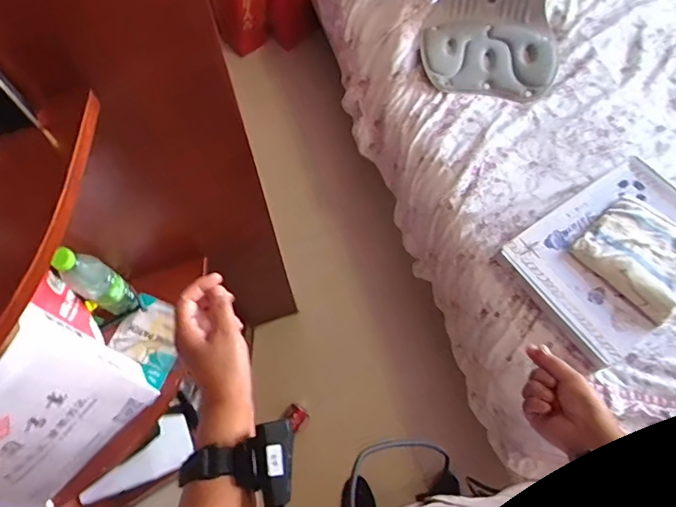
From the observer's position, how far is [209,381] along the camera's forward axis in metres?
0.44

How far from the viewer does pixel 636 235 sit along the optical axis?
1021 mm

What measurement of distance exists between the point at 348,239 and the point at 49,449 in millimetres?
1413

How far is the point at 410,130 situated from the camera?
1.26 m

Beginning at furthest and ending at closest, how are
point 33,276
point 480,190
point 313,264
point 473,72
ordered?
point 313,264
point 473,72
point 480,190
point 33,276

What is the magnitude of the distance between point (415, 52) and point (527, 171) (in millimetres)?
426

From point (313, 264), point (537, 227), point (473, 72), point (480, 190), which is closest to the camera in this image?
point (537, 227)

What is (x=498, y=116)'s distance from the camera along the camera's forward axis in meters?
1.26

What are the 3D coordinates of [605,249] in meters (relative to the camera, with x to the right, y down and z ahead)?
(0.553, -0.009, 1.007)

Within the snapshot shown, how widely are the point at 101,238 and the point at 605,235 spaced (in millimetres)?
1004

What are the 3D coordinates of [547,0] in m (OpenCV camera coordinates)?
(0.609, -0.738, 1.417)

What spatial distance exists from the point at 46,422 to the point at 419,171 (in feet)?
3.08

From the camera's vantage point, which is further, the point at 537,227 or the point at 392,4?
the point at 392,4

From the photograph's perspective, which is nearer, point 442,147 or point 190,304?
point 190,304

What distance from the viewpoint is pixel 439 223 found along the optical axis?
3.941 ft

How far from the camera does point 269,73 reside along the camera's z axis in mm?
1941

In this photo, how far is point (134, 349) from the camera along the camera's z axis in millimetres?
870

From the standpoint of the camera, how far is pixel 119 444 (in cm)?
108.5

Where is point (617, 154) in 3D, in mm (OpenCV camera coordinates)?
(679, -242, 1188)

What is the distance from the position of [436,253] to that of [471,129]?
326 millimetres

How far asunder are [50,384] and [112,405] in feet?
0.40

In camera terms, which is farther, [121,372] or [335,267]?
[335,267]

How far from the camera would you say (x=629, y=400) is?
93.1 centimetres
